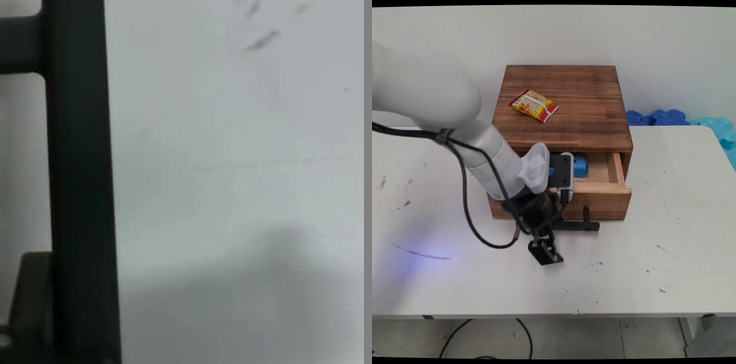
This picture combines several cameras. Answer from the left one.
What's the z-distance of the spot at (215, 126) from the camera in cm? No need to be exact.
25
Estimate how far from the lens the handle at (77, 149) is. In cm, please. No need to be exact.
17
which one closer to camera, the spot at (67, 187) or the spot at (255, 227)?
spot at (67, 187)
How far into the scene is the spot at (257, 8), counting from the camera in cm? No need to be exact.
26
Next, the distance between the handle at (77, 149) and the spot at (304, 326). In cm, please. No need to be exact.
11
Given 55cm, is the spot at (306, 35) nearer the camera than that? Reply YES or NO.
YES.
